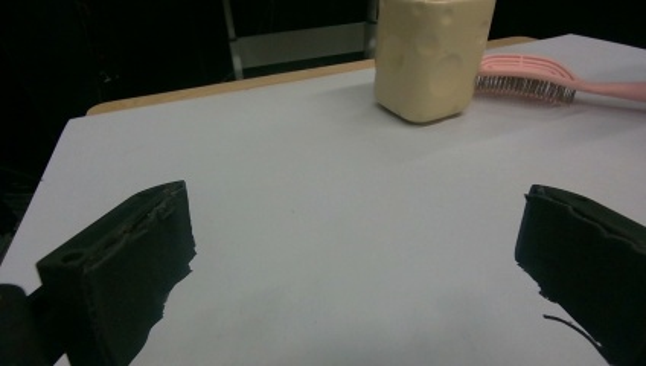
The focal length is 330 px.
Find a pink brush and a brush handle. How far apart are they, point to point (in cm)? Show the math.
Pink brush: pixel (523, 75), depth ≈ 34.8 cm
Brush handle: pixel (626, 90), depth ≈ 33.2 cm
Gap across the image ≈ 9.7 cm
Depth gap = 34.8 - 33.2 = 1.6 cm
Straight-line distance = sqrt(gap across the image^2 + depth gap^2) = sqrt(9.7^2 + 1.6^2) = 9.8 cm
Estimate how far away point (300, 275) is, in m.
0.188
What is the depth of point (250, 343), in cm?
15.7
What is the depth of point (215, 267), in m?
0.194
